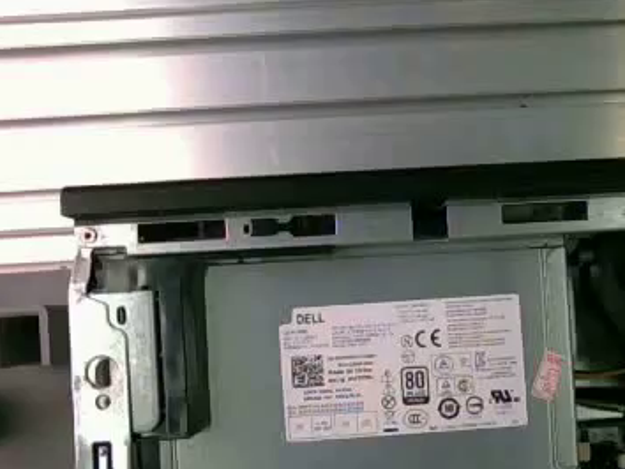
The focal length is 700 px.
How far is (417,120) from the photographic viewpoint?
0.39 meters

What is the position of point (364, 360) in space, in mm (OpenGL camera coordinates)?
(17, -40, -220)

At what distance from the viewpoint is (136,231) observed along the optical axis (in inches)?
8.70

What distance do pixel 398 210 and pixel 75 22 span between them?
27.3 centimetres

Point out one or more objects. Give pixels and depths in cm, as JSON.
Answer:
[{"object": "labelled power supply", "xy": [373, 383], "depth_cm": 21.9}]

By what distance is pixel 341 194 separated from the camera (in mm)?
215

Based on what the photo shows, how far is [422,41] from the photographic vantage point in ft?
1.28

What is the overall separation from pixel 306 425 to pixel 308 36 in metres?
0.24

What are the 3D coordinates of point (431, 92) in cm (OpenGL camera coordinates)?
(6.6, 7.8, -38.7)

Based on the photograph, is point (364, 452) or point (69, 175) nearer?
point (364, 452)

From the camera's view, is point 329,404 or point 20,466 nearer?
point 329,404

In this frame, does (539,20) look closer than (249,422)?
No

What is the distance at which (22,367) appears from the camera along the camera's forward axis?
0.39 m

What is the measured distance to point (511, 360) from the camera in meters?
0.22

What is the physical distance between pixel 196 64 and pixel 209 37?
0.02 m

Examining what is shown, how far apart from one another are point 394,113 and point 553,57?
0.09 meters

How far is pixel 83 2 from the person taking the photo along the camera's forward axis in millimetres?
410

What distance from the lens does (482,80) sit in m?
0.39
